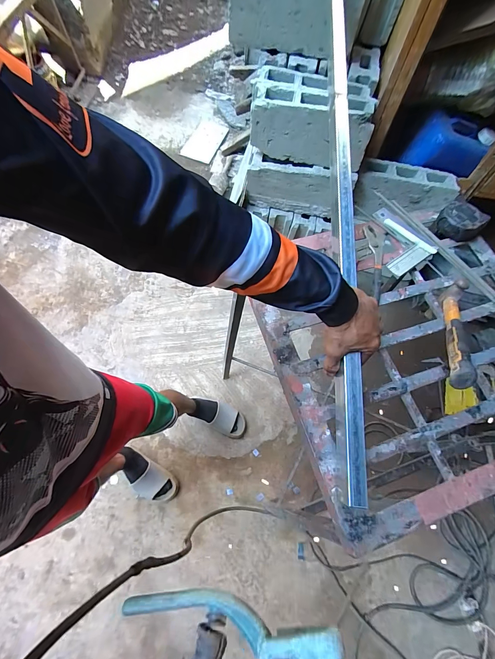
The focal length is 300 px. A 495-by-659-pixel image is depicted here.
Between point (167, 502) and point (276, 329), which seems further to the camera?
point (167, 502)

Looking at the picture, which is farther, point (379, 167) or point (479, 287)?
point (379, 167)

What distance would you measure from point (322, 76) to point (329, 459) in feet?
3.71

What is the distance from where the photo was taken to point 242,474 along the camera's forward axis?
1211mm

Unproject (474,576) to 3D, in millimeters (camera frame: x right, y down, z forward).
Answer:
(831, 904, 1094)

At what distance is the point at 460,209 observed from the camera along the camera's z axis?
63.2cm

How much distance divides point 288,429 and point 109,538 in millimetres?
787

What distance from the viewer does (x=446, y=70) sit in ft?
3.39

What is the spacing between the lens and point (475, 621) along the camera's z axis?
40.43 inches

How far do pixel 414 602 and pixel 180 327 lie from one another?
4.607ft

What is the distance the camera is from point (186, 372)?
136.9 centimetres

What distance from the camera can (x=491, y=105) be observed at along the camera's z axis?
3.387ft

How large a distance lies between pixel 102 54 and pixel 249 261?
246.9 cm

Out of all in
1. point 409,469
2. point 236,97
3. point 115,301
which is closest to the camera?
point 409,469

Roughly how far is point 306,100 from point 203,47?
1.62m

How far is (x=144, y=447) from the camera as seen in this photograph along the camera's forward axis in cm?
122.4

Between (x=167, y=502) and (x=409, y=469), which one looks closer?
(x=409, y=469)

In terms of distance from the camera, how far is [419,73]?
1.01m

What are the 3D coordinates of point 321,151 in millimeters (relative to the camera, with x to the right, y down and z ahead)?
(254, -611, 1028)

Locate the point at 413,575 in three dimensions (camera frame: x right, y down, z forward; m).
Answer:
(0.613, 0.912, 1.105)

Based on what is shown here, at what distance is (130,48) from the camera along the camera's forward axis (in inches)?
78.33

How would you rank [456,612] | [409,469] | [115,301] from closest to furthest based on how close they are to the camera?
[409,469] < [456,612] < [115,301]

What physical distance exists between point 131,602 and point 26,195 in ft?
0.97
